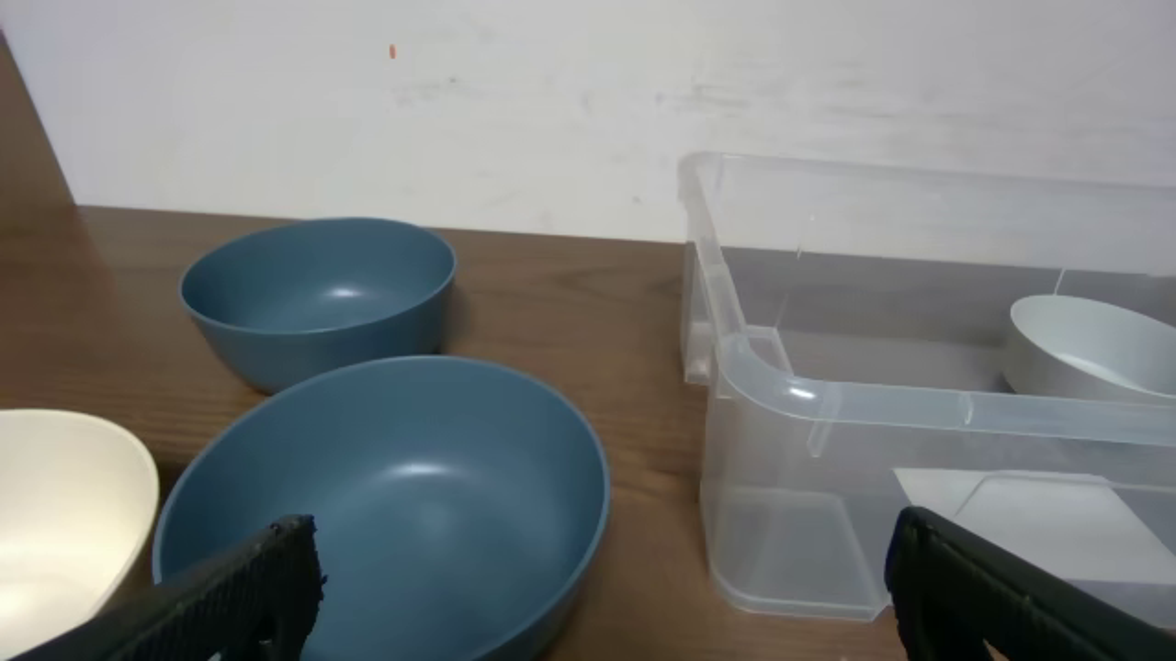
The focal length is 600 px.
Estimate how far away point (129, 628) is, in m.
0.062
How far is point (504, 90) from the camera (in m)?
0.540
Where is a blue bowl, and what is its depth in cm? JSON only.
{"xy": [316, 296], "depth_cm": 46.2}
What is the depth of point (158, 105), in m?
0.558
